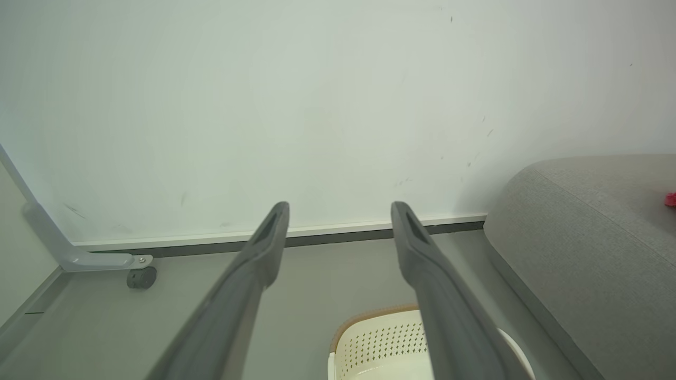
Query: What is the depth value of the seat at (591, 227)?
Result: 0.440 m from the camera.
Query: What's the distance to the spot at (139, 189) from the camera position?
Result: It's about 0.615 m away.
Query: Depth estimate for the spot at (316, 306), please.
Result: Depth: 0.627 m.
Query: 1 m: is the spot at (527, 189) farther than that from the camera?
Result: nope
